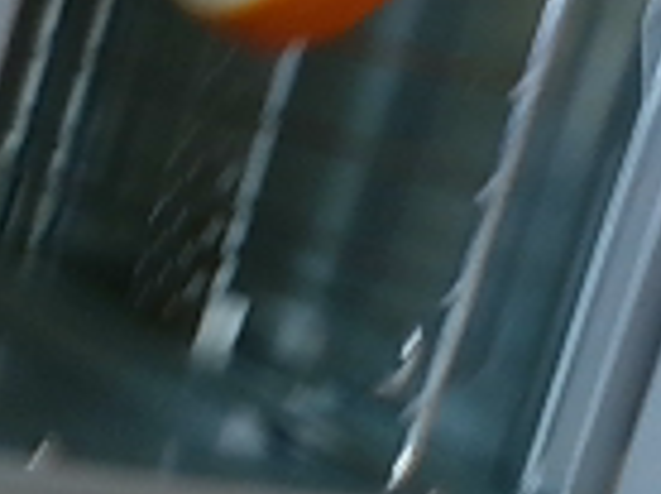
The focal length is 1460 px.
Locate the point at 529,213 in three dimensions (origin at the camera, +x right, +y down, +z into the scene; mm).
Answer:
(43, -7, 314)

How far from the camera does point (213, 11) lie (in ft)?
0.905

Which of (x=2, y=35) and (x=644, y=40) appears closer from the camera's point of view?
(x=2, y=35)

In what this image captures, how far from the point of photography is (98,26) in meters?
0.421

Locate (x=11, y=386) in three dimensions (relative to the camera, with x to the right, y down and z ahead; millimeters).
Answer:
(-57, 25, 258)

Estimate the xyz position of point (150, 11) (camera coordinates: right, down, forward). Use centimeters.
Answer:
(-5.0, -6.5, 40.6)

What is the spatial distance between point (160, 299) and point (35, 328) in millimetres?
61

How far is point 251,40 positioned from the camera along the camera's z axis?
280mm

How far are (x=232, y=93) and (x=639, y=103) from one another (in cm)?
12.3

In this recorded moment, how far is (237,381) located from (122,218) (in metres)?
0.099

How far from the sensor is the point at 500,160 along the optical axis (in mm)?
253

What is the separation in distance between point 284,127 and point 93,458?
150mm

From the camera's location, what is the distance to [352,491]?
10.27 inches

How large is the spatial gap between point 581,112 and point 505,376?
5.9 cm

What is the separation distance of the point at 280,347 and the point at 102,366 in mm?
68

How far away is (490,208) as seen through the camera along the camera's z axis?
253mm

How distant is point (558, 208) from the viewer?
0.308m

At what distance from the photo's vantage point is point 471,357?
1.065ft

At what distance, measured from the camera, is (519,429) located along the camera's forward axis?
30.5 centimetres

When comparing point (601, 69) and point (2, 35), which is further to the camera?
point (601, 69)
